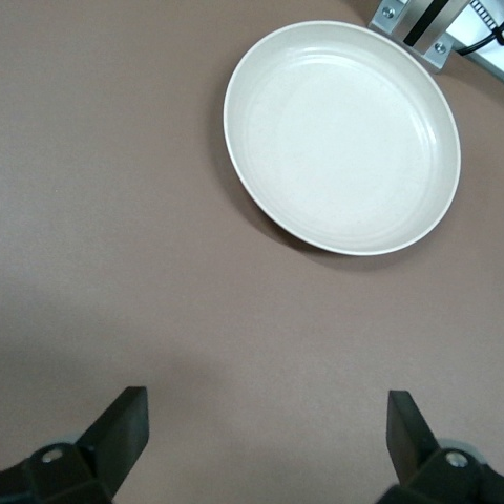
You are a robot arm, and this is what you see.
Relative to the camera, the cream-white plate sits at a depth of 34 cm.
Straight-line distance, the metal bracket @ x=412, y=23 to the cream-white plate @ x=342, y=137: 13 cm.
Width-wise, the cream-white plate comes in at 20 cm.
